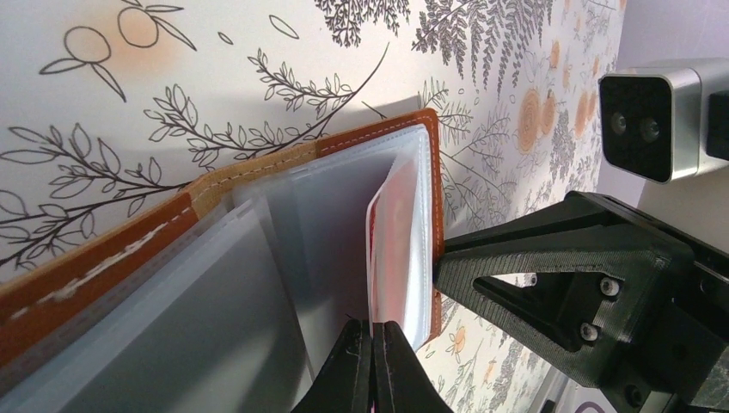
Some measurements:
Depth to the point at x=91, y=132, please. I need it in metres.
About 0.064 metres
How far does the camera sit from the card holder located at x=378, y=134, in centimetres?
About 12.0 centimetres
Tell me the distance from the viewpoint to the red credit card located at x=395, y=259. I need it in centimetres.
About 12.6 centimetres
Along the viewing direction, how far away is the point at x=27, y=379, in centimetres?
About 6.1 centimetres
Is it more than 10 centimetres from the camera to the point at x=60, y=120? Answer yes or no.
No
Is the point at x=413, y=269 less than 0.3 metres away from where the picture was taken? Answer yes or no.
Yes
